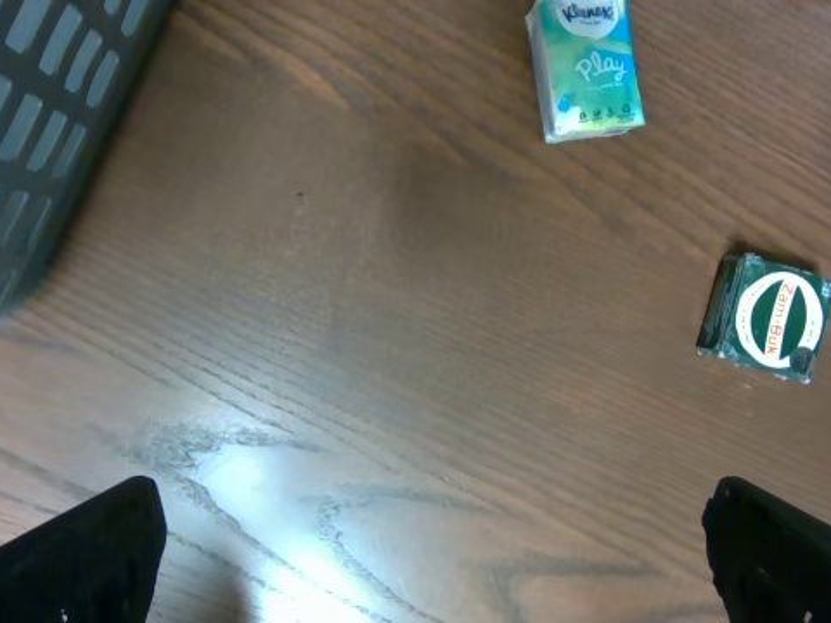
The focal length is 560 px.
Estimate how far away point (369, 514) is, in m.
0.33
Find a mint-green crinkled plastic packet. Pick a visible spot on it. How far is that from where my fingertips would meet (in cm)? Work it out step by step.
Where the fingertips would meet: pixel (424, 511), depth ≈ 9.5 cm
Mint-green crinkled plastic packet: pixel (582, 42), depth ≈ 29.9 cm
Forward = object depth - fingertip depth = 29.9 - 9.5 = 20.4 cm
Right of the fingertips ≈ 8.2 cm
Down from the fingertips ≈ -17.8 cm
Distance = sqrt(forward^2 + right^2 + down^2) = sqrt(20.4^2 + 8.2^2 + (-17.8)^2) = 28.3 cm
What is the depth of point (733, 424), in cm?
34.9
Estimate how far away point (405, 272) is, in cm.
32.3
